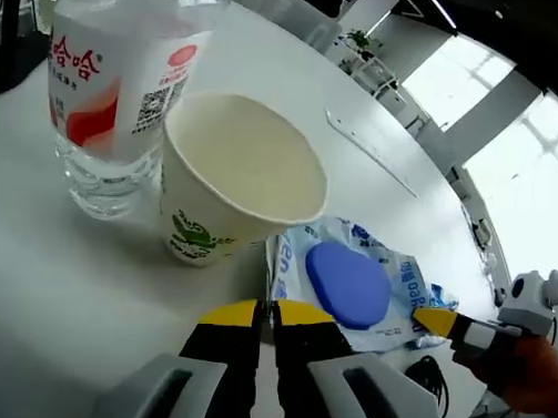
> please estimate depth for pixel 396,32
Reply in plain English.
About 4.053 meters.
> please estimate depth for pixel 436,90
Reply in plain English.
About 2.857 meters.
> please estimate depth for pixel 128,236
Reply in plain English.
About 0.114 meters.
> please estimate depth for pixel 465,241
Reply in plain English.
About 0.729 meters.
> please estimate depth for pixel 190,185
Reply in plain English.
About 0.072 meters.
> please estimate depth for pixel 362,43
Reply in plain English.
About 2.691 meters.
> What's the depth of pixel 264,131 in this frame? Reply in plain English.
About 0.111 meters from the camera.
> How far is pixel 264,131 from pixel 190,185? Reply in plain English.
The distance is about 0.054 meters.
